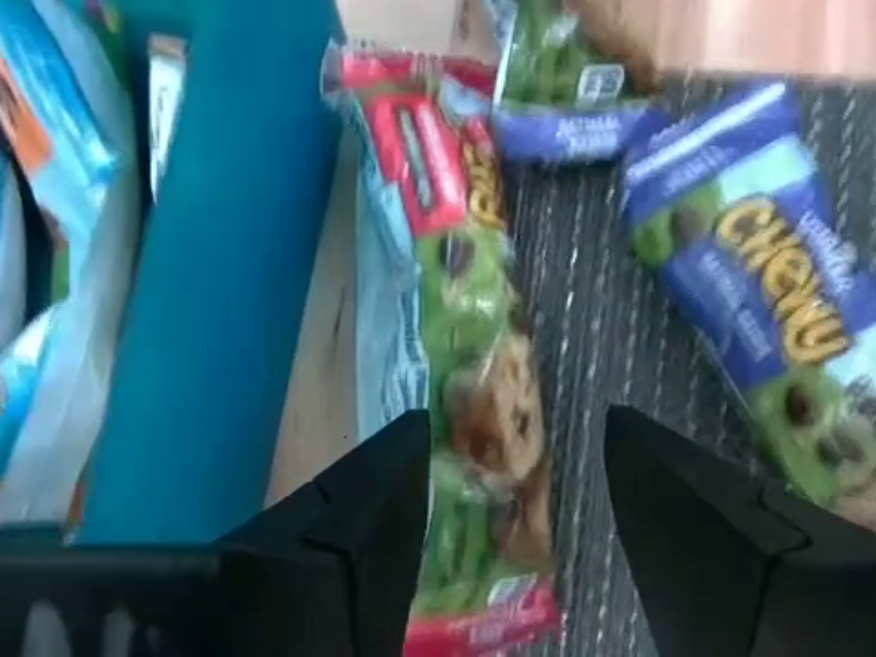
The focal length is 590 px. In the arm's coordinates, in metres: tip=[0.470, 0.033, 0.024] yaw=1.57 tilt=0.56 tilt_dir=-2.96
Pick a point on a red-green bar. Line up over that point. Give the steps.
Red-green bar: at (473, 347)
Spot straight below the gripper: (522, 437)
Error right in the image: about -0.009 m
Error up in the image: about 0.017 m
Image right, in the arm's axes = (cos(yaw), sin(yaw)) = (cos(1.57), sin(1.57)) = (0.001, 1.000)
Image up, in the arm's axes = (-sin(yaw), cos(yaw)) = (-1.000, 0.001)
Move = error right * image right + error up * image up = -0.009 * (0.001, 1.000) + 0.017 * (-1.000, 0.001) = (-0.017, -0.009) m
Goal = tip + move = (0.470, 0.033) + (-0.017, -0.009) = (0.453, 0.024) m
Length of the move = sqrt((-0.017)^2 + (-0.009)^2) = 0.019 m
Already lined up (within 0.02 m)? 0.019 < 0.02, so yes
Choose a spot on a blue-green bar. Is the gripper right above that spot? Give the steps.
Blue-green bar: at (802, 347)
Spot straight below the gripper: (522, 437)
Error right in the image: about 0.053 m
Error up in the image: about 0.016 m
Image right, in the arm's axes = (cos(yaw), sin(yaw)) = (cos(1.57), sin(1.57)) = (0.001, 1.000)
Image up, in the arm's axes = (-sin(yaw), cos(yaw)) = (-1.000, 0.001)
Move = error right * image right + error up * image up = 0.053 * (0.001, 1.000) + 0.016 * (-1.000, 0.001) = (-0.016, 0.053) m
Goal = tip + move = (0.470, 0.033) + (-0.016, 0.053) = (0.454, 0.086) m
Length of the move = sqrt((-0.016)^2 + 0.053^2) = 0.055 m
Lined up (within 0.02 m)? 0.055 >= 0.02, so no
